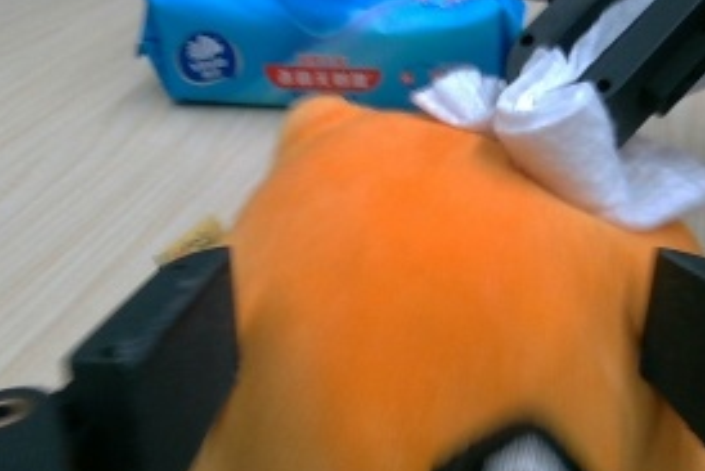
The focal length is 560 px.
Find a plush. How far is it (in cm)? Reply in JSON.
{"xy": [441, 294], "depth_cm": 8.7}
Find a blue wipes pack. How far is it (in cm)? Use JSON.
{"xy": [302, 14], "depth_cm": 27.8}
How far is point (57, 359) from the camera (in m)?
0.200
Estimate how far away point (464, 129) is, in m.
0.126
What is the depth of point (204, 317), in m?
0.076
